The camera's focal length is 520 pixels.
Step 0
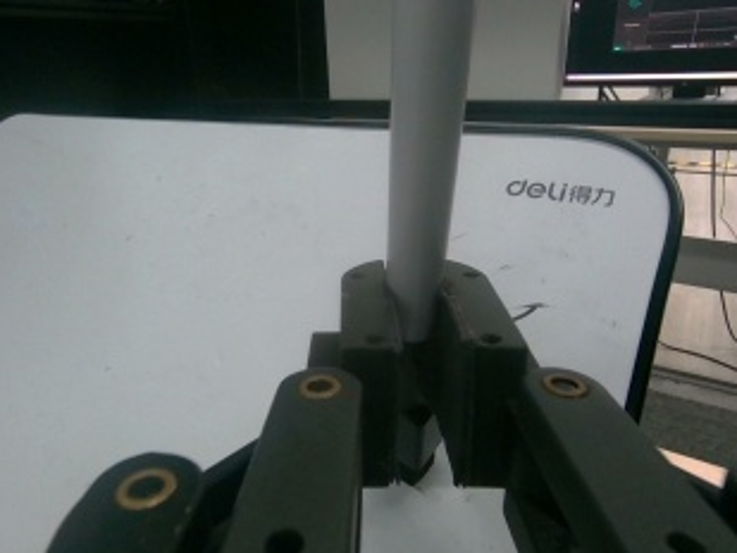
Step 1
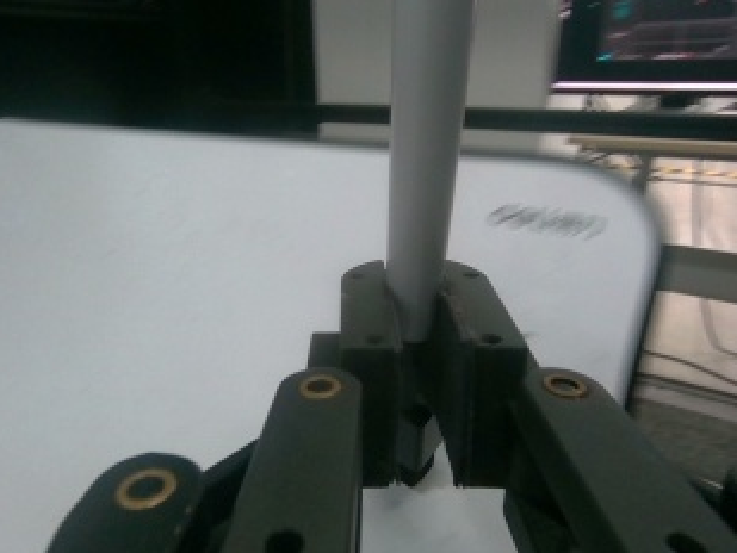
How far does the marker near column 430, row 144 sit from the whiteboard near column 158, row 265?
0.15 m
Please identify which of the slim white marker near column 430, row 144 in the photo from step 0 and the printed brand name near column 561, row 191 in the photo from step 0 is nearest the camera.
the slim white marker
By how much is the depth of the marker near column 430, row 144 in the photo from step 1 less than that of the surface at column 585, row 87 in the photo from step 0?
1.39 m
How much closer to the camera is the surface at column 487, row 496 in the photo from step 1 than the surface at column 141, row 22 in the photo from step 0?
1.11 m
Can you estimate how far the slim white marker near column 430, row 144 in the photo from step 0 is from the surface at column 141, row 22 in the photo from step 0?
1.40 m
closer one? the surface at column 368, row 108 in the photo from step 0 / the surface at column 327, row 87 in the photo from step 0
the surface at column 368, row 108 in the photo from step 0
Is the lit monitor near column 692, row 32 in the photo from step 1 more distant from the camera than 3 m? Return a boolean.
false
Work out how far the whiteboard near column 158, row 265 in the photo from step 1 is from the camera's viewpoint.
0.20 m
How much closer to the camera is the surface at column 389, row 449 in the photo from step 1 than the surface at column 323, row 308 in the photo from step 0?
0.08 m
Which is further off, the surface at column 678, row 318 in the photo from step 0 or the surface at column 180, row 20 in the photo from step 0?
the surface at column 678, row 318 in the photo from step 0
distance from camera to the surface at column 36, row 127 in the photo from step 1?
0.29 m
